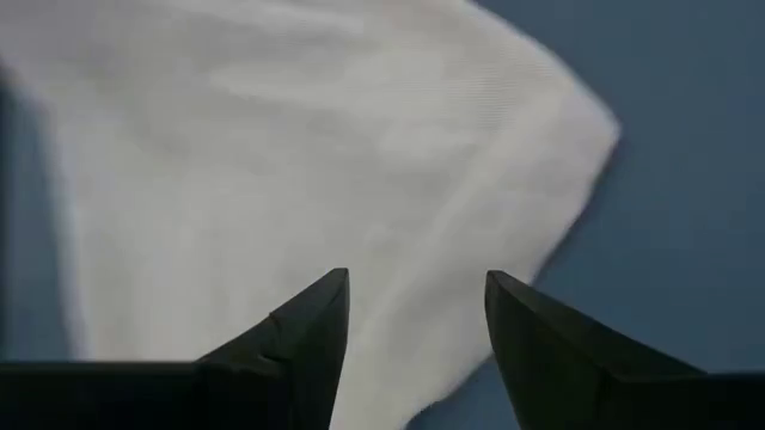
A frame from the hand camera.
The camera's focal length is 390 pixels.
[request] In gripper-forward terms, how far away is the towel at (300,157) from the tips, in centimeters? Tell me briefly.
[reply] Along the tool axis, the towel at (300,157) sits beyond the tool tip by 19 centimeters.
